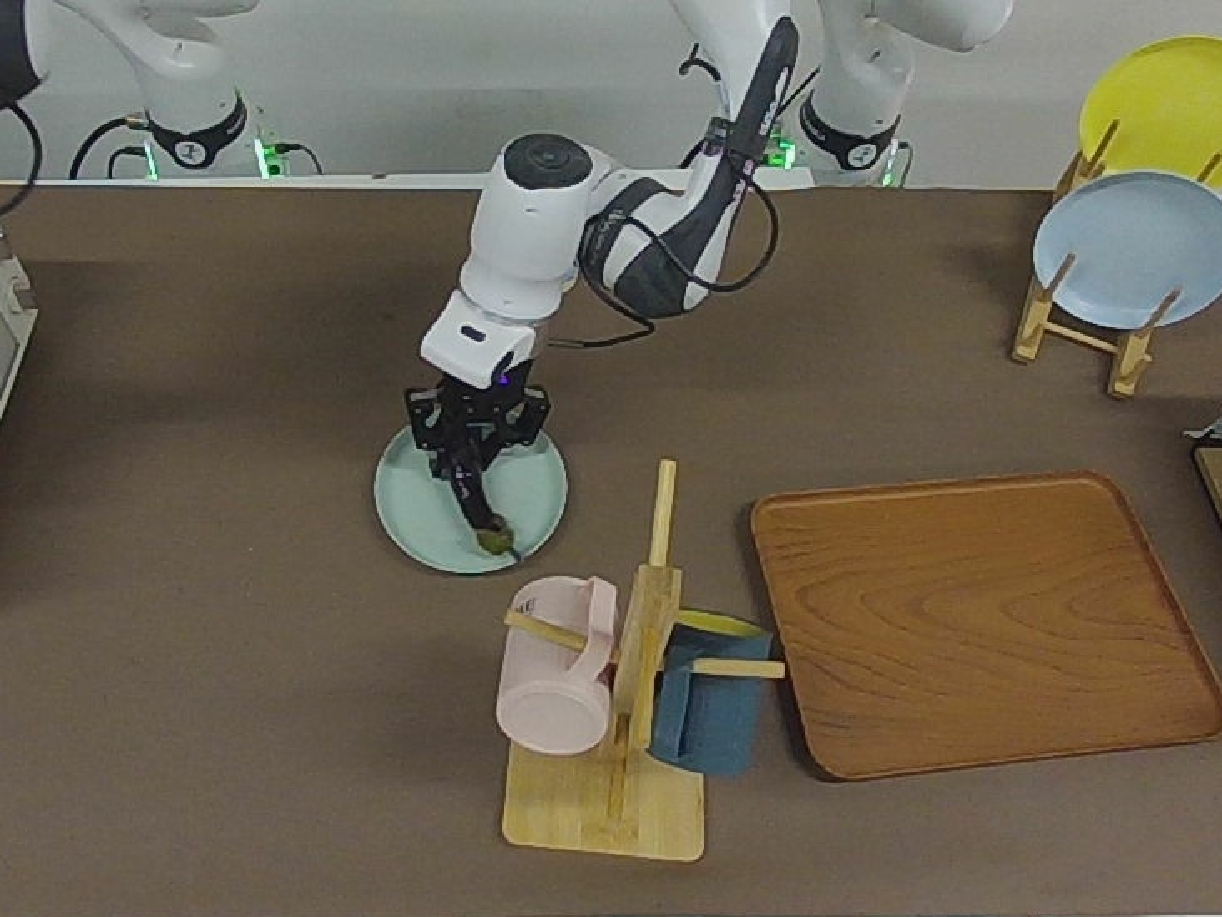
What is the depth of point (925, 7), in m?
1.10
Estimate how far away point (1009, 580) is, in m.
0.95
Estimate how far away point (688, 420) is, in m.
1.06
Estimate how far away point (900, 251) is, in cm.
119.2
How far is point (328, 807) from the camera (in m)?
0.83
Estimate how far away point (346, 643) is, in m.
0.91
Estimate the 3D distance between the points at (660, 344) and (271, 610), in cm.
48.6
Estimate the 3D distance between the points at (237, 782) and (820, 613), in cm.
52.3
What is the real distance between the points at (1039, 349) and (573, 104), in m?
1.07
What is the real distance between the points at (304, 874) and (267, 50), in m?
1.41
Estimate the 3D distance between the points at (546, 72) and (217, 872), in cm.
144.6
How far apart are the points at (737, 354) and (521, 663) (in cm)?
51.7
